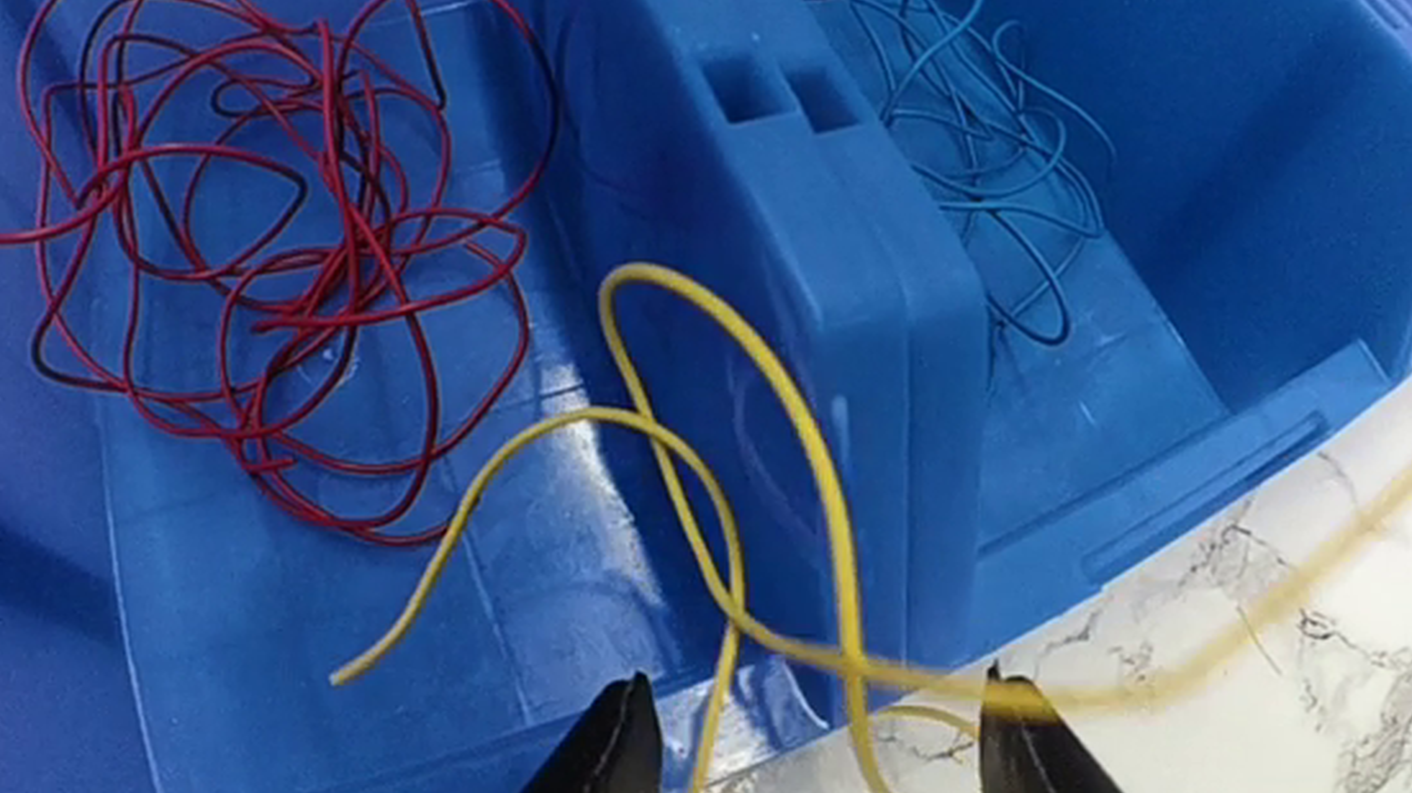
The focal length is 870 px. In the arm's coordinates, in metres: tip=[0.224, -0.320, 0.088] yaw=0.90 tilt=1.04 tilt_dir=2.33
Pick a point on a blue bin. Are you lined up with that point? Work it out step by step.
Blue bin: pixel (1346, 101)
Where the gripper would land if lowered vertically: (770, 739)
Gap right in the picture ≈ 0.121 m
Gap up in the picture ≈ 0.116 m
Picture right, in the arm's axes = (cos(yaw), sin(yaw)) = (cos(0.90), sin(0.90)) = (0.622, 0.783)
Picture up, in the arm's axes = (-sin(yaw), cos(yaw)) = (-0.783, 0.622)
Move = gap right × picture right + gap up × picture up = 0.121 × (0.622, 0.783) + 0.116 × (-0.783, 0.622) = (-0.016, 0.167) m
Goal = tip + move = (0.224, -0.320) + (-0.016, 0.167) = (0.208, -0.153) m
Distance to move = √((-0.016)² + 0.167²) = 0.168 m
Lined up (within 0.02 m)? 0.168 ≥ 0.02, so no
